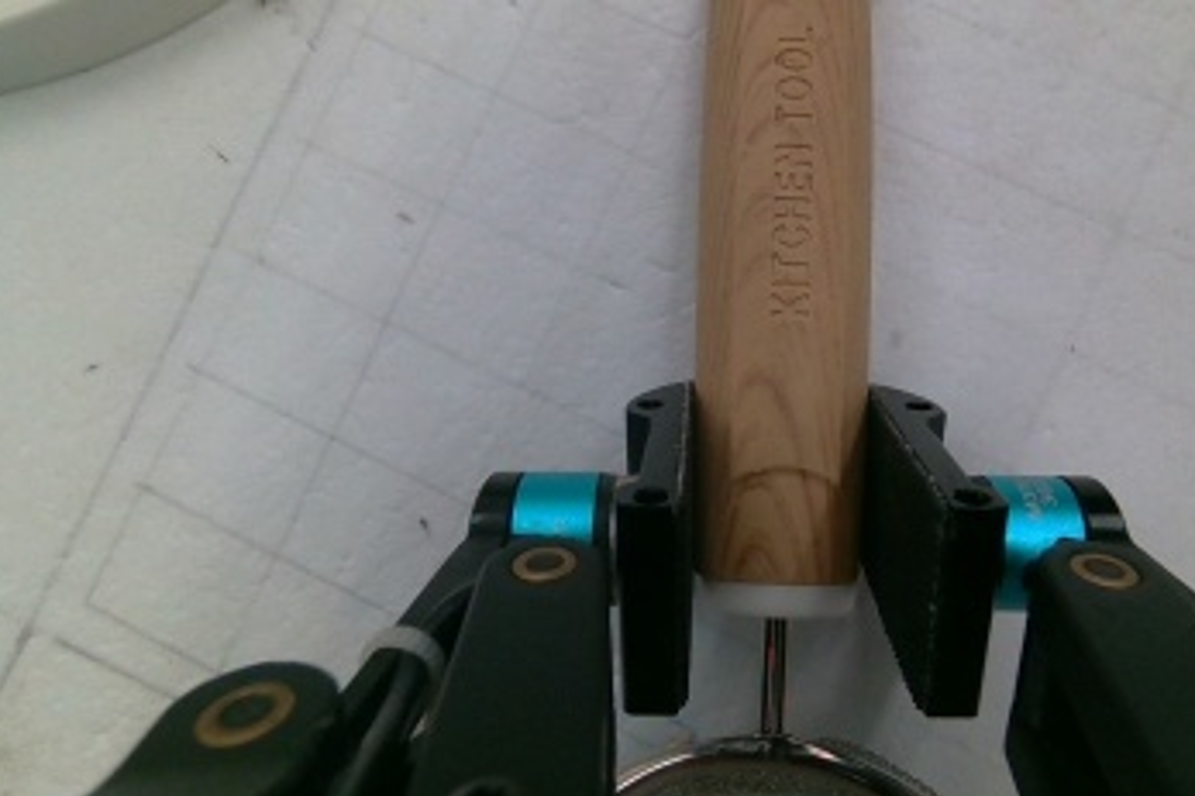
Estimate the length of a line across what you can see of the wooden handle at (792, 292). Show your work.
Real size ≈ 1.9 cm
Edge pixels: (701, 290), (866, 294)
Apparent size = √((866 − 701)² + (294 − 290)²) = 165 px
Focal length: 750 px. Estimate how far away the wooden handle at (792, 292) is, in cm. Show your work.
Distance from the camera = focal length × real size ÷ apparent size = 750 × 1.9 ÷ 165 = 8.6 cm
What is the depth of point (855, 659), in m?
0.11
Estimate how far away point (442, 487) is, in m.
0.11
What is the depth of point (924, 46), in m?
0.11
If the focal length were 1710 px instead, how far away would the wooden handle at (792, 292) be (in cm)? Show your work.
Distance from the camera = focal length × real size ÷ apparent size = 1710 × 1.9 ÷ 165 = 19.7 cm
